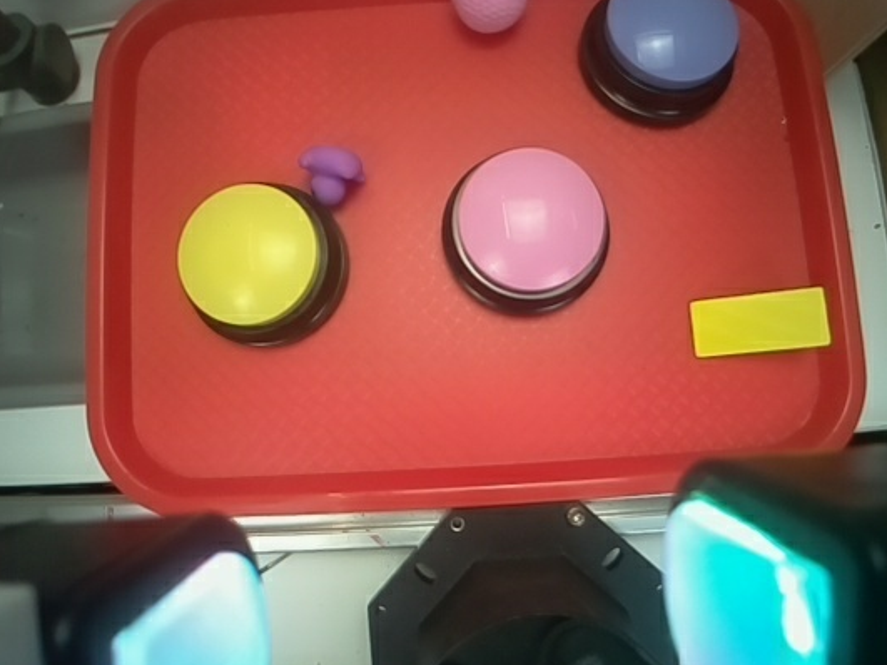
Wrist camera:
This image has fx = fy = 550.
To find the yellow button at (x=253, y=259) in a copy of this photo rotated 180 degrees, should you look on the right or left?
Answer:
right
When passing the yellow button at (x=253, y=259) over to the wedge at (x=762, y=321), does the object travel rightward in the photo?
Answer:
yes
